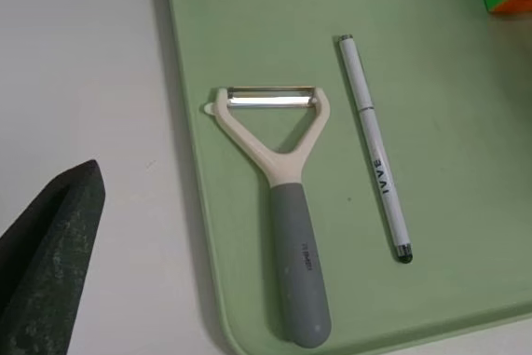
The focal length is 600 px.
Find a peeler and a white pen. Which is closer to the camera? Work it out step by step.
Peeler: at (297, 256), depth ≈ 30.7 cm
White pen: at (379, 166), depth ≈ 35.0 cm
Comparison: 30.7 < 35.0
Answer: peeler
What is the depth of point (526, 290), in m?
0.37
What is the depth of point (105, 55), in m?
0.32
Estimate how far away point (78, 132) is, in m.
0.31
